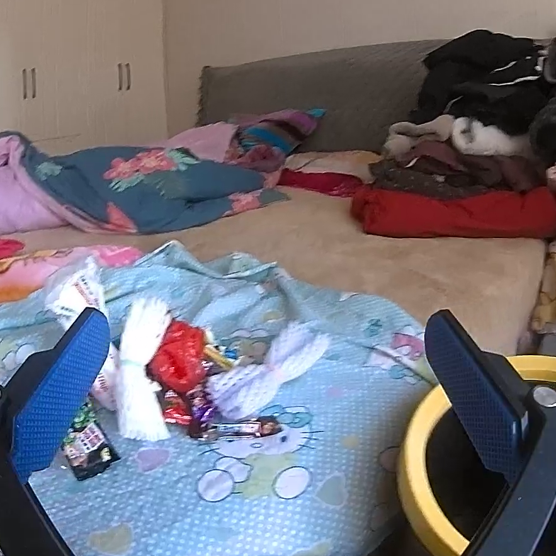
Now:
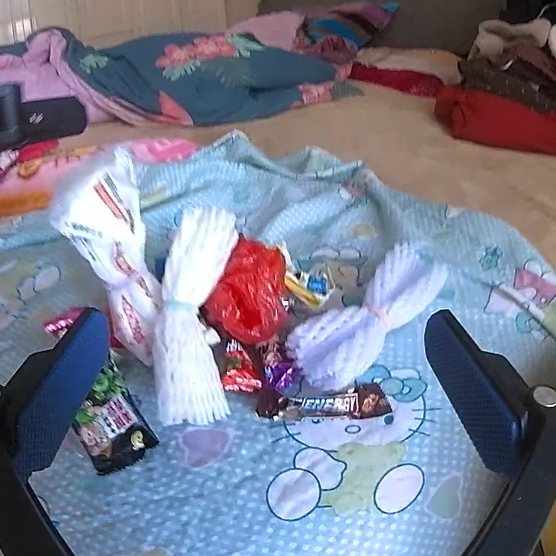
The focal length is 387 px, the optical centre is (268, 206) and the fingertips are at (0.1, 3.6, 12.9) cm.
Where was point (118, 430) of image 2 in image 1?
[92, 448]
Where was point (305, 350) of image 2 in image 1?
[219, 393]
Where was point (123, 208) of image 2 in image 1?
[92, 298]
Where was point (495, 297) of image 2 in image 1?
[374, 355]
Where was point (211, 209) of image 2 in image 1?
[152, 298]
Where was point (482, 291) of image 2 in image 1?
[363, 351]
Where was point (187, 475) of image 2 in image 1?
[141, 476]
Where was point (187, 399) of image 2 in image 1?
[139, 422]
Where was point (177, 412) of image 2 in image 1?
[132, 432]
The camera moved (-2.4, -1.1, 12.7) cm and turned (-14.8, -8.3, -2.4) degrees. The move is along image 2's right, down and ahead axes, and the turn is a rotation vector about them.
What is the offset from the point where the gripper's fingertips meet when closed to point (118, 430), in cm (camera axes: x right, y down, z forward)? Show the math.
In image 1: (92, 448)
Lens distortion: too large to triangulate
Depth ≈ 19.4 cm
Right of the camera ≈ -9.2 cm
Down from the camera ≈ 13.7 cm
From the fingertips = (right, down, depth) - fingertips = (-9.2, 13.7, 19.4) - (0.1, 3.6, 12.9) = (-9.3, 10.1, 6.5) cm
Would the fingertips close on that exact spot? no
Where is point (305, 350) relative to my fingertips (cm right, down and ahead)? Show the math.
In image 1: (219, 393)
Lens distortion: too large to triangulate
Depth ≈ 23.2 cm
Right of the camera ≈ 2.3 cm
Down from the camera ≈ 9.1 cm
From the fingertips = (right, down, depth) - fingertips = (2.3, 9.1, 23.2) - (0.1, 3.6, 12.9) = (2.2, 5.5, 10.3) cm
Would the fingertips close on that exact spot? no
